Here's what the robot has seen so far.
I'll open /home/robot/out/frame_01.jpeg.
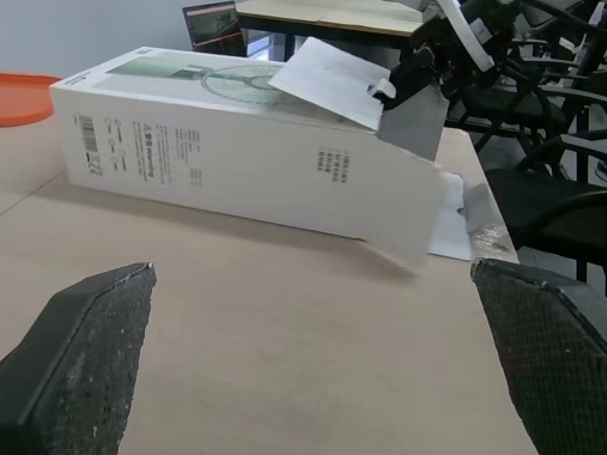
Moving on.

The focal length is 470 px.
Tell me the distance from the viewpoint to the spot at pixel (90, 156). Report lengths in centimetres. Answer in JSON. {"result_cm": 38.2}
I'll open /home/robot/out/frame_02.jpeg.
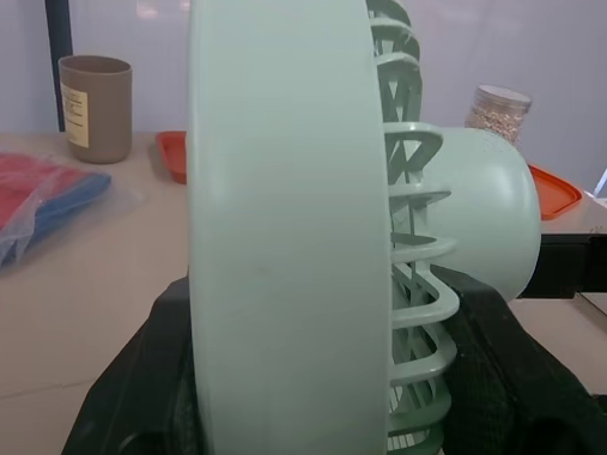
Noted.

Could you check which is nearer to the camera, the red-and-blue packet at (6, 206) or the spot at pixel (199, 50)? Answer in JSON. {"result": "spot at pixel (199, 50)"}
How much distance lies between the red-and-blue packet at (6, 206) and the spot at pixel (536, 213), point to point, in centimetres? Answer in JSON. {"result_cm": 36.1}
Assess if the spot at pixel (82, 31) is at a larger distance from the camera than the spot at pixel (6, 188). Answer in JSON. {"result": true}
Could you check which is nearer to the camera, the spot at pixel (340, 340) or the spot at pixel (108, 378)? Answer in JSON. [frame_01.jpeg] {"result": "spot at pixel (108, 378)"}
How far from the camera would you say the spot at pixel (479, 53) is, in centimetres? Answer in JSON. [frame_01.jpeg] {"result_cm": 36.2}
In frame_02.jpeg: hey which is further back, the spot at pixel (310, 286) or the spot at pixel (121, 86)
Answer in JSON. {"result": "spot at pixel (121, 86)"}
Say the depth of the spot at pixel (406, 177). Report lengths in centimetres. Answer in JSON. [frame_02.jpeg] {"result_cm": 8.4}
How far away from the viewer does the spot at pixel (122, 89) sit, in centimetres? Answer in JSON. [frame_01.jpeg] {"result_cm": 36.5}
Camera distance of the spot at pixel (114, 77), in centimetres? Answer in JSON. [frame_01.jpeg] {"result_cm": 39.2}
